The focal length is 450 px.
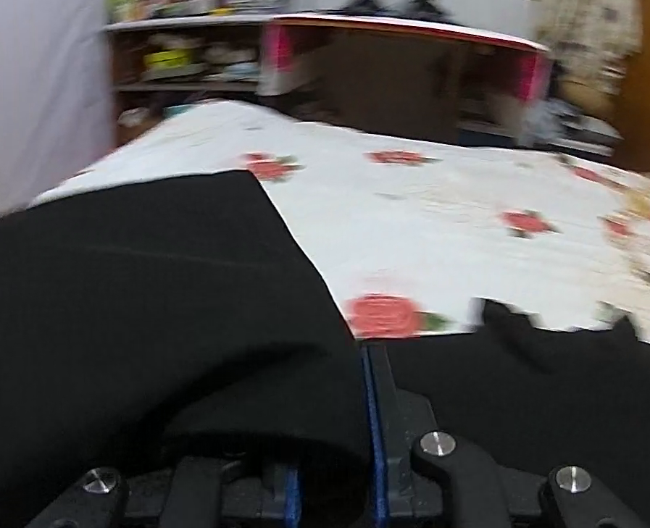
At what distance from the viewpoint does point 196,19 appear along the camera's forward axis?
4.485 ft

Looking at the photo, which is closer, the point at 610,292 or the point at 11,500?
the point at 11,500

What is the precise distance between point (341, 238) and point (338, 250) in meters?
0.037

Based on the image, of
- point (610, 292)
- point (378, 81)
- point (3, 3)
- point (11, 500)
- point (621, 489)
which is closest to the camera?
point (11, 500)

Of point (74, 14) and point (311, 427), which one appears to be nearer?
point (311, 427)

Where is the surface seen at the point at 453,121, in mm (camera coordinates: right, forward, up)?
(471, 1528, 520)

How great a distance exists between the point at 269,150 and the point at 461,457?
0.935 m

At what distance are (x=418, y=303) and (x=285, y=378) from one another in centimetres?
45.8

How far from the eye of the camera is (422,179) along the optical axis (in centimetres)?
87.8

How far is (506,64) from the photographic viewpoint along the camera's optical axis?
1244mm

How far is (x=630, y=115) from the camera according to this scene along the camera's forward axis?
4.781 ft

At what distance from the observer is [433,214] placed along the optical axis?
74.3 cm

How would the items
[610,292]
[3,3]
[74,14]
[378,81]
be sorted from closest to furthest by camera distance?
[610,292]
[3,3]
[74,14]
[378,81]

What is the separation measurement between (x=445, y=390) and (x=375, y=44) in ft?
5.500

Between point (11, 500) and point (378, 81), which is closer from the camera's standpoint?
point (11, 500)

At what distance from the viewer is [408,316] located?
0.510m

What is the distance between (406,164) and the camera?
94.6 cm

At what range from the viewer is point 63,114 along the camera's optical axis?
1317mm

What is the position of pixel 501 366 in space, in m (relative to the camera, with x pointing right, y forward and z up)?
(0.164, 0.387, -0.098)

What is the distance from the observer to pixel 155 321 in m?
0.092

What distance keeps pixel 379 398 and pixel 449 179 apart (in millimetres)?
858

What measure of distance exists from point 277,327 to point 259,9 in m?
1.799

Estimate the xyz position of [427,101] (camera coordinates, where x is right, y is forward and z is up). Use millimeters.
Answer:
(403, 1632, 633)
